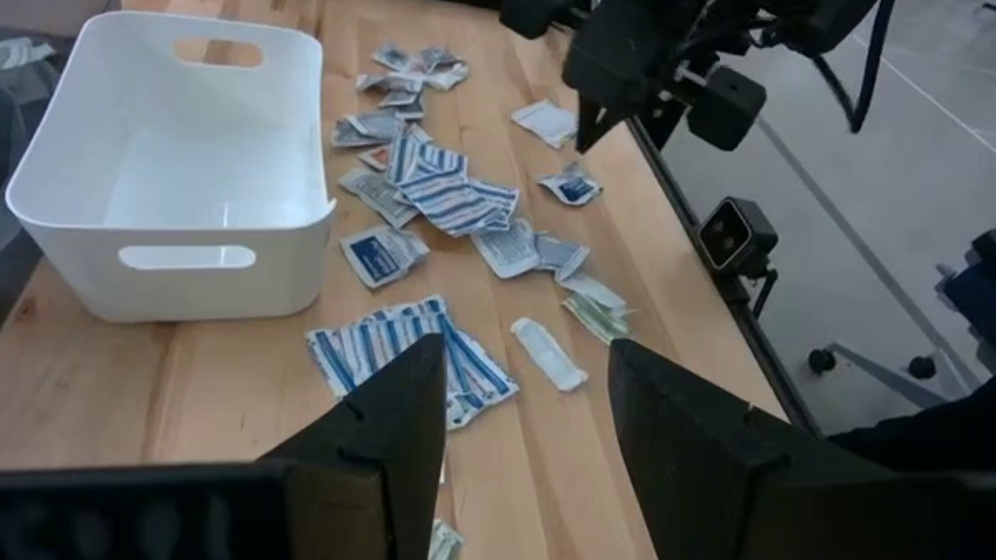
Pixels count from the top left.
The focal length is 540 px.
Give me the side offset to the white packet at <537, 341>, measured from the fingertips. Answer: 0.023 metres right
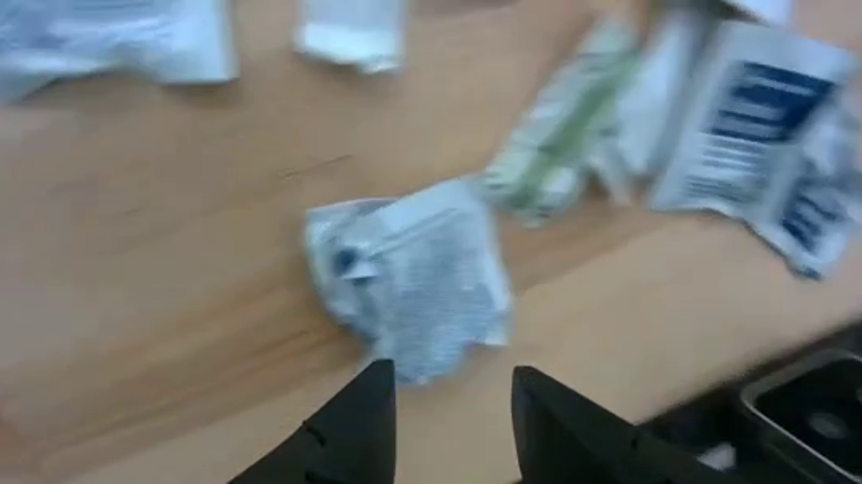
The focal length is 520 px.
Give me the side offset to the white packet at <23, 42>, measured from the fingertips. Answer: 0.085 metres left
